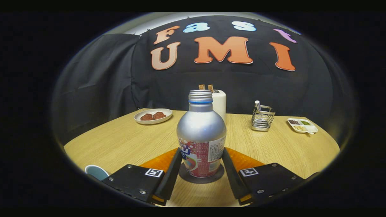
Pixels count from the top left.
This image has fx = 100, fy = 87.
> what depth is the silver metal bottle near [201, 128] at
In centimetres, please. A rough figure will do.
11 centimetres
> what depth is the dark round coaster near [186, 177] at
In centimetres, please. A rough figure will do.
15 centimetres
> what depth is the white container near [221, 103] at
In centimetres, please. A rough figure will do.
35 centimetres
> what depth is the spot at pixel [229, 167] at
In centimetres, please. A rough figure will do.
9 centimetres
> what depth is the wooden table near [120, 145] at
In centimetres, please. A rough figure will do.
25 centimetres
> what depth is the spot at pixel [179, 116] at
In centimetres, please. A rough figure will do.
55 centimetres
